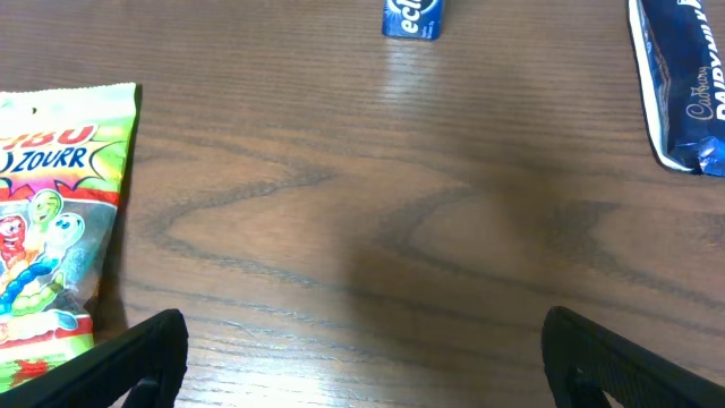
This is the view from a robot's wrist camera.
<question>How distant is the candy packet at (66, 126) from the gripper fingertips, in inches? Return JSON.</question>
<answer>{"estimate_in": 9.9}</answer>
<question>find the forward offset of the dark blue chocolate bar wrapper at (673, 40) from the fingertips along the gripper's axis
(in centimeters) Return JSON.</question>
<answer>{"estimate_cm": 16.3}</answer>
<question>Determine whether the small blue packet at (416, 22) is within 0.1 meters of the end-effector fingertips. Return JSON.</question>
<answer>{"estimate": false}</answer>
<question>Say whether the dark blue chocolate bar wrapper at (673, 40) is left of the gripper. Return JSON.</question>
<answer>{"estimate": false}</answer>
